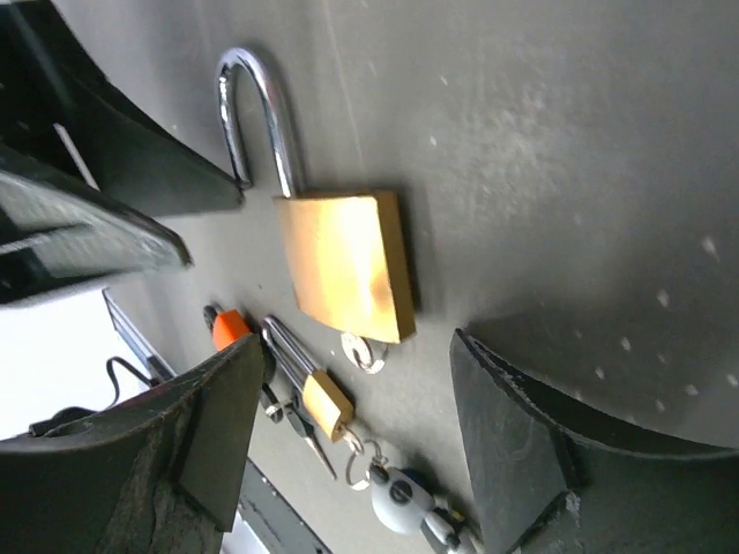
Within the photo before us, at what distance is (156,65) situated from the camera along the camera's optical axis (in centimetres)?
26.0

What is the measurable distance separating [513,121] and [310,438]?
22.0 cm

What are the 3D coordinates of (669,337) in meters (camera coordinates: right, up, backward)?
(0.068, -0.013, -0.101)

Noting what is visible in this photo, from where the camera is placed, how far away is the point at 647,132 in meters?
0.090

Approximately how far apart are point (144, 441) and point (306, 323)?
0.527ft

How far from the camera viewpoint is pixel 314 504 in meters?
0.318

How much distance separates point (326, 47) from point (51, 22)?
0.434 ft

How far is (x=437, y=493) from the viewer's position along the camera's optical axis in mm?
194

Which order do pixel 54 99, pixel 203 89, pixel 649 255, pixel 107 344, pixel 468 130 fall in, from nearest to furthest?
pixel 649 255 < pixel 468 130 < pixel 54 99 < pixel 203 89 < pixel 107 344

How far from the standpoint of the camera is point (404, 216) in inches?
5.93

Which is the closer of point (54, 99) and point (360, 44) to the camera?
point (360, 44)

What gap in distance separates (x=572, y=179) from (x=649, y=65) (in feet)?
0.088

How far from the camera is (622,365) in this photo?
0.366 feet

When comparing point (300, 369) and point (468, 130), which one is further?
point (300, 369)

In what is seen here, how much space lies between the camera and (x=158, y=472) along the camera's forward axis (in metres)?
0.073

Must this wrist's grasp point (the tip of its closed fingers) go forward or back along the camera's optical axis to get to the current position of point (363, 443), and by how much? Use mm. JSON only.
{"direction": "forward", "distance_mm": 69}

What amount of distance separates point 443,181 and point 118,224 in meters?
0.113

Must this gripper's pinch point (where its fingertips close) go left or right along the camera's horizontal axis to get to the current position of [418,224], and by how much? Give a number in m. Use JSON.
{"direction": "right", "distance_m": 0.020}

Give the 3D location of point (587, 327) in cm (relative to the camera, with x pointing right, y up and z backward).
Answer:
(5.6, -1.2, -11.5)

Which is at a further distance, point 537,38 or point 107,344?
point 107,344

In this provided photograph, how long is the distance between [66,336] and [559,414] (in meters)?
0.796

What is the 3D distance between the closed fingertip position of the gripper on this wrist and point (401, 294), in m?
0.021

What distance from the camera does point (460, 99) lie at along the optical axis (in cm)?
12.0

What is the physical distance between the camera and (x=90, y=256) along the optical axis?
16.8 centimetres

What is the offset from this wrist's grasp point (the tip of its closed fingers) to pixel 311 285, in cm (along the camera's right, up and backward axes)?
(-1.9, 1.8, -3.0)

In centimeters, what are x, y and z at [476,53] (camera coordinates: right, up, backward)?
(2.7, 5.7, -11.2)

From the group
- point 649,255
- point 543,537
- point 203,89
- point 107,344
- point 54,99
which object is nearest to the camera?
point 543,537
